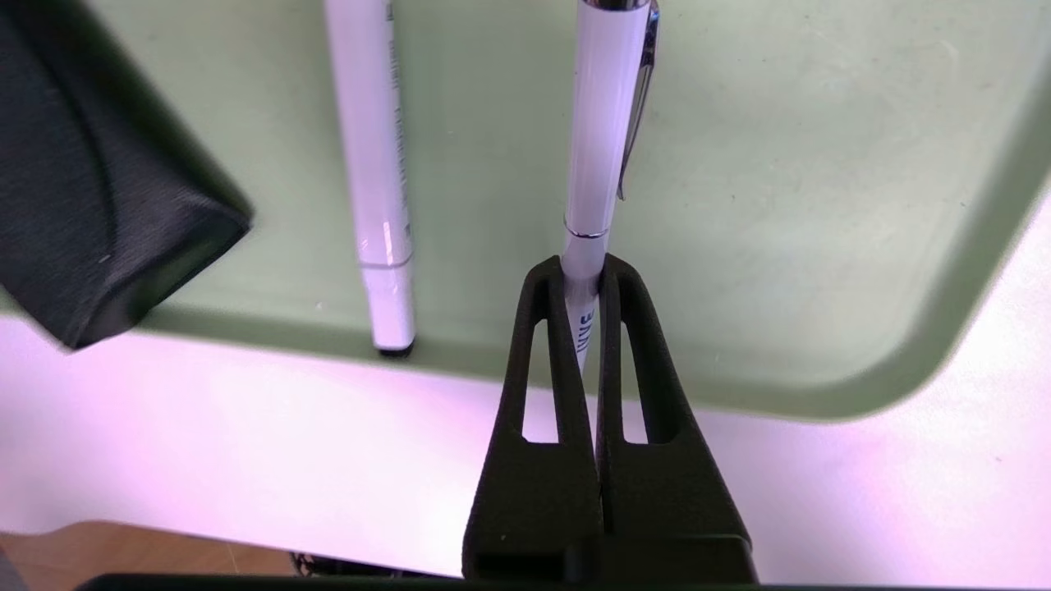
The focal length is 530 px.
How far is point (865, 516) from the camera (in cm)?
21.7
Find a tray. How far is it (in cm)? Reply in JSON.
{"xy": [841, 161], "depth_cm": 15.1}
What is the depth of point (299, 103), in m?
0.16
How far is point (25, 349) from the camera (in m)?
0.23
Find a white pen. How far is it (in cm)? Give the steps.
Location: (374, 95)
Endpoints: (348, 179), (404, 174)
Apparent size = √((404 - 348)² + (179 - 174)²) = 56 px
Real size ≈ 1.6 cm
Distance from the camera = focal length × real size / apparent size = 530 × 1.6 / 56 = 15.1 cm
